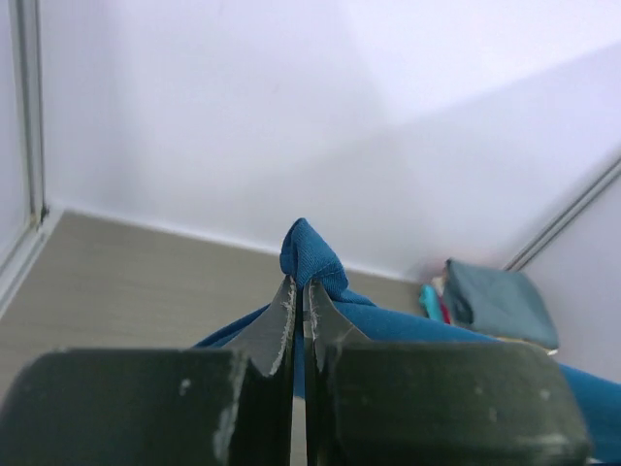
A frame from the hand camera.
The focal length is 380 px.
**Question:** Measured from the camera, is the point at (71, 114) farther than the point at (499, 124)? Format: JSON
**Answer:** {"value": false}

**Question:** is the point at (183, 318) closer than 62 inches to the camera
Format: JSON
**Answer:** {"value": true}

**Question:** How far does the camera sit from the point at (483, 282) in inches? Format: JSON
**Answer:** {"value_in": 35.8}

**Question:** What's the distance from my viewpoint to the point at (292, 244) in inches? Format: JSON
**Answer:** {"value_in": 5.6}

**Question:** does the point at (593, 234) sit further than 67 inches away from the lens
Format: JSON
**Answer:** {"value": false}

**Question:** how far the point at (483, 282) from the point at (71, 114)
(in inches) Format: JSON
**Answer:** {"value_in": 36.9}

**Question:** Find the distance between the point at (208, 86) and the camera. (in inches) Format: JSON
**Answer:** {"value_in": 26.5}

